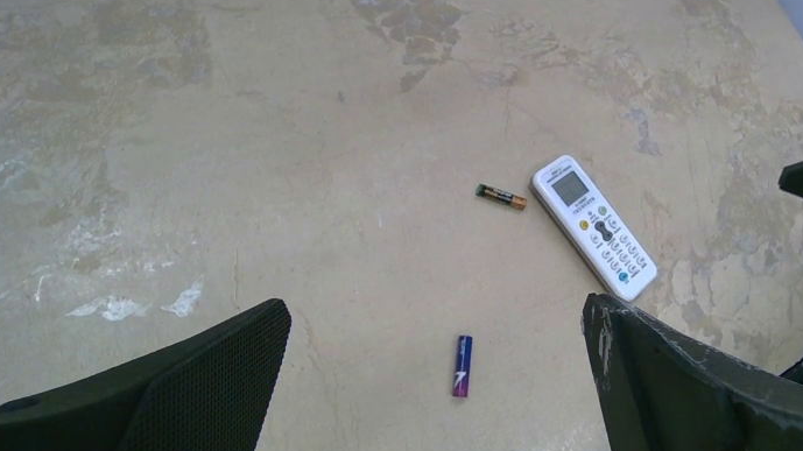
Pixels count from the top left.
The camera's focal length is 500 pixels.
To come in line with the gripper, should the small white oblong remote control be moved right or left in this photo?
Left
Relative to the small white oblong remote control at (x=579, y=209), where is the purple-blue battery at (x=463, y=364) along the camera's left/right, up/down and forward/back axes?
Left by 9.7 centimeters, down by 11.2 centimeters, back by 6.2 centimeters
